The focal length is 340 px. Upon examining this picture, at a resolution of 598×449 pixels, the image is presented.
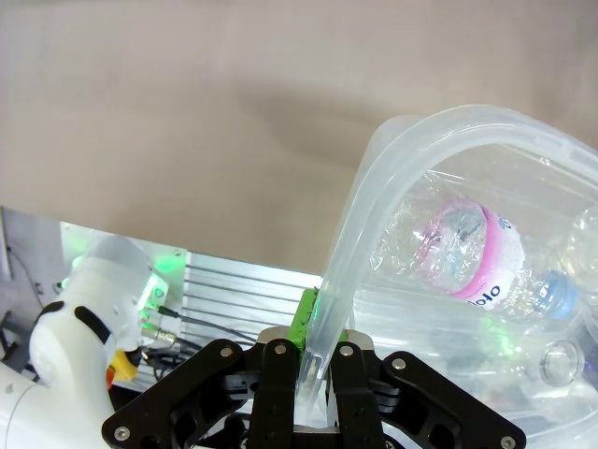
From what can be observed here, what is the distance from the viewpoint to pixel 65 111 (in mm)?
297

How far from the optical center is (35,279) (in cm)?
132.9

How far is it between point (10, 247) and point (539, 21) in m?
2.013

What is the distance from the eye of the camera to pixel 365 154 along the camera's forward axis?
0.341 m

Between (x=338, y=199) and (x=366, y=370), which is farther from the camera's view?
(x=338, y=199)

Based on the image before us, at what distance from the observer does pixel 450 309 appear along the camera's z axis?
22.8 cm

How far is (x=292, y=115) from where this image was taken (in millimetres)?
321

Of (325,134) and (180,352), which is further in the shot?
(180,352)

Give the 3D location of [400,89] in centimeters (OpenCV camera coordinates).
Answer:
(10.3, -14.2, 31.4)

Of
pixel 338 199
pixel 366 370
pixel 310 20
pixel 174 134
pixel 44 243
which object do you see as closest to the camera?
pixel 366 370

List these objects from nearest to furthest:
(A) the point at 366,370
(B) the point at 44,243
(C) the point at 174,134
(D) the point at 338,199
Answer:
1. (A) the point at 366,370
2. (C) the point at 174,134
3. (D) the point at 338,199
4. (B) the point at 44,243

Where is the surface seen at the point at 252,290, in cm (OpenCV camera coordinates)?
(-8.0, 10.4, 56.9)

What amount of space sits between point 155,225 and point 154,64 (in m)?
0.176

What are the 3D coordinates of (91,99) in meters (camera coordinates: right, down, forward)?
(-0.223, -0.139, 0.296)

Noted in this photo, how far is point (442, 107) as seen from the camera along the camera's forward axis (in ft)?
1.060

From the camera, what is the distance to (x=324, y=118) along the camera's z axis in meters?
0.324

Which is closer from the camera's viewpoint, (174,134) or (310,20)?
(310,20)

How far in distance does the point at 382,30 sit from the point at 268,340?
0.308 m

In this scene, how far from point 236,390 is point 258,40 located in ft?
0.982

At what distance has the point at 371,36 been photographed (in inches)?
11.46

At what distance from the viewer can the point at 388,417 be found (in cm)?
10.1

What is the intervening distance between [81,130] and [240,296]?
1.227 ft

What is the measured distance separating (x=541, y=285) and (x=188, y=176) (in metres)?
0.345
